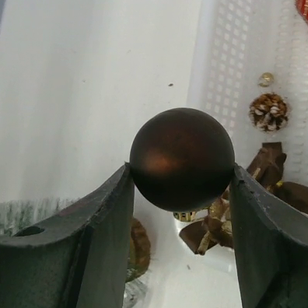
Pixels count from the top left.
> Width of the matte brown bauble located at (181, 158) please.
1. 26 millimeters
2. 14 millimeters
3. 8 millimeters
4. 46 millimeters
4
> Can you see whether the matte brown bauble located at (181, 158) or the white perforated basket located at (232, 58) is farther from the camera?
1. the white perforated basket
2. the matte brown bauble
1
